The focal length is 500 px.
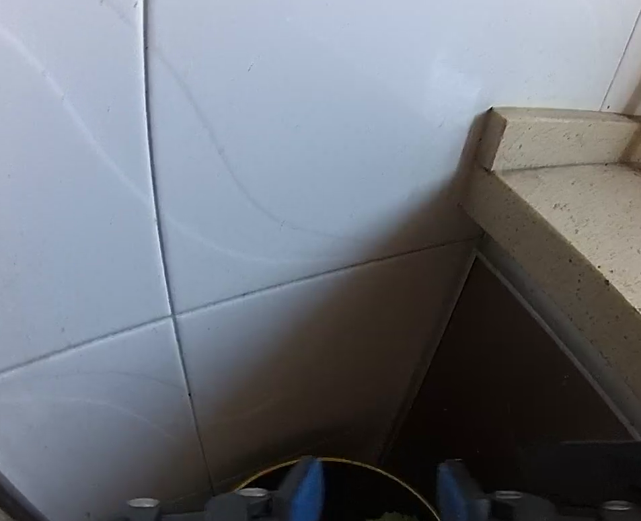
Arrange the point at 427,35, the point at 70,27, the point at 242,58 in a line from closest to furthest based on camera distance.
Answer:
the point at 70,27, the point at 242,58, the point at 427,35

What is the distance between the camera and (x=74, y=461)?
0.316 meters

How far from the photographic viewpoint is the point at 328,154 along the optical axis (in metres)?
0.264

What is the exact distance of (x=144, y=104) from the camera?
0.201 m

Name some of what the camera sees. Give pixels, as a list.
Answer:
- bin (270, 476)

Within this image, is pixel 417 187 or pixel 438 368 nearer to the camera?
pixel 417 187

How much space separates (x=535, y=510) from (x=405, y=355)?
13.92 inches

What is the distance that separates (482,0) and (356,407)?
36.2 cm

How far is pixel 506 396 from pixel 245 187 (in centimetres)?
26.5

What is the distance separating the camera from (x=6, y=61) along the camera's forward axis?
0.157 m

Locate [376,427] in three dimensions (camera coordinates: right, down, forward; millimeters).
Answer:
(58, 175, 503)

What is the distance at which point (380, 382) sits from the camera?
0.443 m

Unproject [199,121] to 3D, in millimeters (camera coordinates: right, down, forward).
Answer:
(-56, -65, 219)

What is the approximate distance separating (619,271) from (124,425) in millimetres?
336

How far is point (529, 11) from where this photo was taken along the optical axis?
25.0 centimetres

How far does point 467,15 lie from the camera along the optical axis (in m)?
0.239

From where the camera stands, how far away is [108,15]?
0.168 m

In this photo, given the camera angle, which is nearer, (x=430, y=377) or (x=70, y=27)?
(x=70, y=27)
